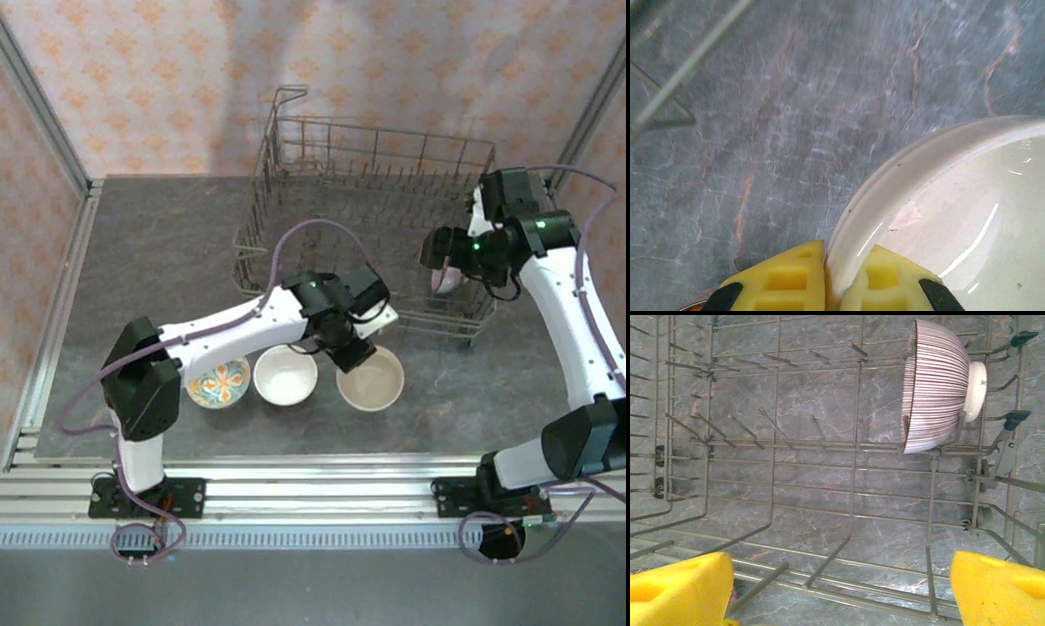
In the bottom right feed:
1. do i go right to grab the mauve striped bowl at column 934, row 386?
yes
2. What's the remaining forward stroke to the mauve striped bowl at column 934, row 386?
approx. 110 mm
